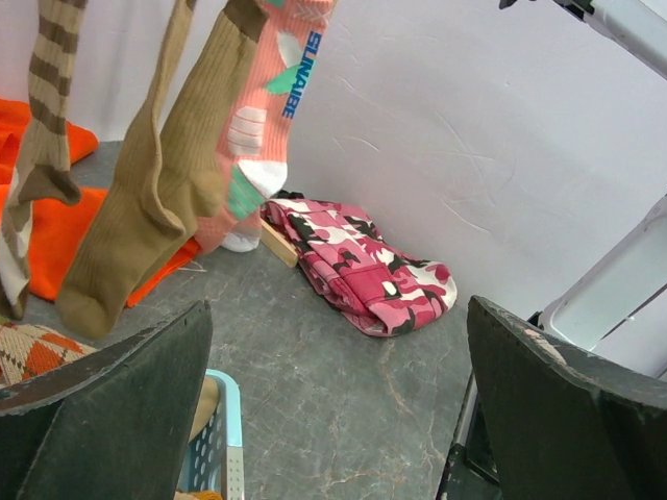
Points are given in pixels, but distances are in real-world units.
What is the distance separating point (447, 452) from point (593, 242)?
465 millimetres

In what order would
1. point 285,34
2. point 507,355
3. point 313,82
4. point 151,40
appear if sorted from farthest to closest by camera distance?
point 313,82 > point 151,40 > point 285,34 > point 507,355

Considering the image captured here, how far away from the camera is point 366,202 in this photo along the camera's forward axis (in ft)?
2.922

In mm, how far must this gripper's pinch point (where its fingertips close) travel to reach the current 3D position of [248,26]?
298

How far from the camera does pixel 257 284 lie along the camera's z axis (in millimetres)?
612

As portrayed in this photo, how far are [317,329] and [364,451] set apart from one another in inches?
6.89

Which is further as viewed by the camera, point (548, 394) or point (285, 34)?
point (285, 34)

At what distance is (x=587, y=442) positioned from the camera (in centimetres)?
7.4

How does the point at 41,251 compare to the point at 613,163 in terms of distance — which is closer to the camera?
the point at 41,251

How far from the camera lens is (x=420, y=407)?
544 mm

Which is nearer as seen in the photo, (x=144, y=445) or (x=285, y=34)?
(x=144, y=445)

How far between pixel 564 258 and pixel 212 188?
62.3cm

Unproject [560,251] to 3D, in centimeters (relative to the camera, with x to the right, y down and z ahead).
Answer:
(39.4, 0.3, 77.1)

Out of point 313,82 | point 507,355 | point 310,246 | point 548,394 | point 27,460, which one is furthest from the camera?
point 313,82

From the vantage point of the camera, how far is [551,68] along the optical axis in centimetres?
70.3

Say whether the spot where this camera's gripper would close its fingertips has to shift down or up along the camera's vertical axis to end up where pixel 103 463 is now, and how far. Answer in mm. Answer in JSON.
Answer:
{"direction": "down", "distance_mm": 20}

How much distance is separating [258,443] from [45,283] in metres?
0.258

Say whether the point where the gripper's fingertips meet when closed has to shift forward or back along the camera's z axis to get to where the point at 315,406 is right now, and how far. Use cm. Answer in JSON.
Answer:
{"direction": "forward", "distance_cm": 32.5}

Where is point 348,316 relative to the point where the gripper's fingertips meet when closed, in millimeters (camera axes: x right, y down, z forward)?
(20, 73, 482)

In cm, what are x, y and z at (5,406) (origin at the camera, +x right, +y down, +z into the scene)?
(-4.9, 2.3, 6.7)

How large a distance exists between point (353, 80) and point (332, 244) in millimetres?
336

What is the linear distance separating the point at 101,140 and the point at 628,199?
0.894 m

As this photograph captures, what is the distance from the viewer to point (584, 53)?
0.680 metres

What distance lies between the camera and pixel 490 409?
12.2cm

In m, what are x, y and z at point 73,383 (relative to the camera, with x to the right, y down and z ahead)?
(-0.047, 0.024, 0.081)

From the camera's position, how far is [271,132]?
49.0 centimetres

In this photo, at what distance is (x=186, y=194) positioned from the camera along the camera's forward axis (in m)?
0.417
